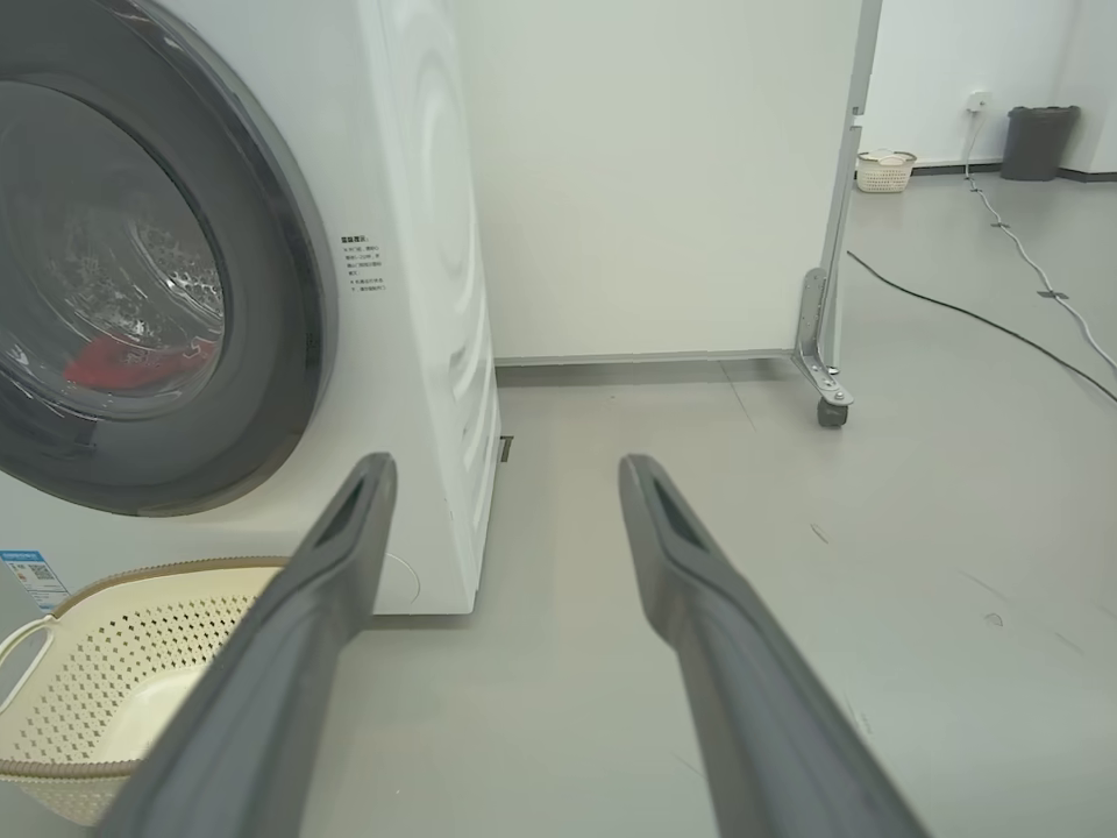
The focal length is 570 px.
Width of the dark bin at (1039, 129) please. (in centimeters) 22.9 centimeters
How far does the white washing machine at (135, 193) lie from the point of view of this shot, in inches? 19.3 inches
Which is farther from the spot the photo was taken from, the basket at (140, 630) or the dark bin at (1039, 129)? the dark bin
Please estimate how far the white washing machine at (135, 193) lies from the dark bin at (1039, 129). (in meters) 3.231 meters
